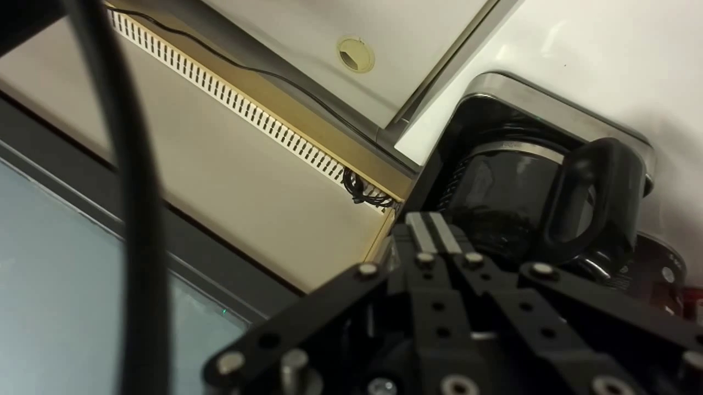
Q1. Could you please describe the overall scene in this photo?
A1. A black coffee maker with a dark carafe and a silver-coloured trim sits on a white surface, with the black gripper in front of it. To the left are pale panels, a slotted light-coloured strip and a dark cable. A dark, blurry cable also hangs close to the camera on the left side.

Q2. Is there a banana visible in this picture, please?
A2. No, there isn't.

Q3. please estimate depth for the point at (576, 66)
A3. 40.3 cm.

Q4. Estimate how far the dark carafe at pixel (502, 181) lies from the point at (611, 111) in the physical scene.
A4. 15.1 cm.

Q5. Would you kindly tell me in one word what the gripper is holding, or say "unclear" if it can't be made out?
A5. Unclear

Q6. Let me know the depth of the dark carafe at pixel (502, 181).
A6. 38.2 cm.

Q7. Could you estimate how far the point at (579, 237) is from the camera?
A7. 30.2 cm.

